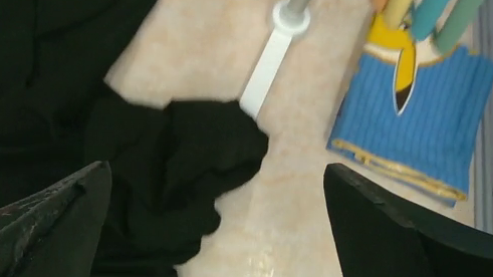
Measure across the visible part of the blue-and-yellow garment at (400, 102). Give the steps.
Real size ≈ 18.4 cm
Edges: (351, 84), (476, 132)
Apparent size = √((476 − 351)² + (132 − 84)²) = 134 px
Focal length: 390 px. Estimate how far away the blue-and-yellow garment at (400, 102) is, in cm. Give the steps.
Distance from the camera = focal length × real size ÷ apparent size = 390 × 18.4 ÷ 134 = 53.6 cm
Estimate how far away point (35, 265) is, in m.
0.091
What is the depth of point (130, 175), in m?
0.417
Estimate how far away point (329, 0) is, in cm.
59.8
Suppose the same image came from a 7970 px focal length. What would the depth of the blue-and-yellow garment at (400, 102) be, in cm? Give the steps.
Distance from the camera = focal length × real size ÷ apparent size = 7970 × 18.4 ÷ 134 = 1094.4 cm
